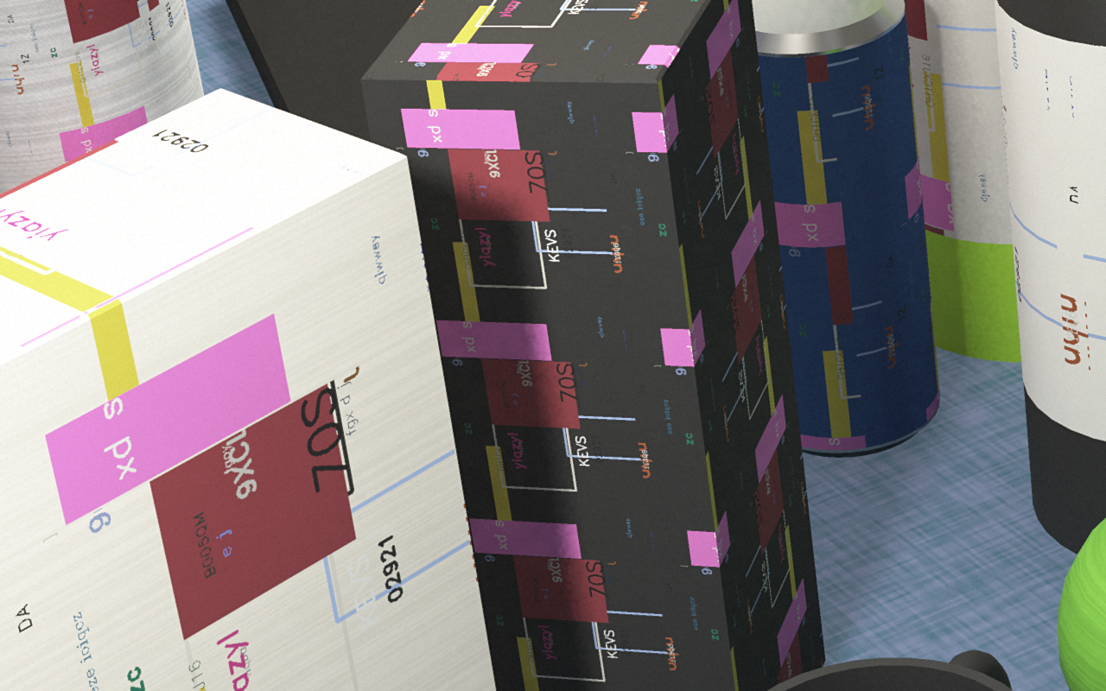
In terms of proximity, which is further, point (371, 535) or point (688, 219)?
point (688, 219)

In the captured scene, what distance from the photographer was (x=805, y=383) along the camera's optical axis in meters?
0.990

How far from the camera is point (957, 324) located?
104.2 centimetres

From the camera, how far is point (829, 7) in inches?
37.51

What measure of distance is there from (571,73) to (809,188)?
206 mm

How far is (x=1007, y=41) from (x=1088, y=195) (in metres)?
0.045

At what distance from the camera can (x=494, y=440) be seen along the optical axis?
81.6 centimetres

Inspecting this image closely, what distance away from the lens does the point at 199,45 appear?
4.368 feet

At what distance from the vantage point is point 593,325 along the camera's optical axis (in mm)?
792

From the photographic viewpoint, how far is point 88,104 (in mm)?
1038

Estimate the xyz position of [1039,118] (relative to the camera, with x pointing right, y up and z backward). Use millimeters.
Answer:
(123, 58, -884)

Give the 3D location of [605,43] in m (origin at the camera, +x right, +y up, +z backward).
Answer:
(0.012, 0.067, -0.776)

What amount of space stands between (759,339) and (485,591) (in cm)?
9.0

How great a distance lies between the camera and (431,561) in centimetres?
74.2

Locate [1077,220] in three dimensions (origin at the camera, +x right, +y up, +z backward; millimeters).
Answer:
(134, 32, -888)

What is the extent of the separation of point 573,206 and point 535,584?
10.5cm

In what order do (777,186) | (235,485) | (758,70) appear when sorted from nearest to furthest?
(235,485), (758,70), (777,186)

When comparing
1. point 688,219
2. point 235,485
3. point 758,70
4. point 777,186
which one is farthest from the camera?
point 777,186

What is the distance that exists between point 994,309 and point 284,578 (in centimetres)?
37.3

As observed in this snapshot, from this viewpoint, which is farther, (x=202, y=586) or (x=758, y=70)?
(x=758, y=70)

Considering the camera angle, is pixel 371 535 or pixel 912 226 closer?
pixel 371 535

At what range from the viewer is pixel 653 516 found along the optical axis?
0.814m

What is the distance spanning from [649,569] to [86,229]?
189 mm
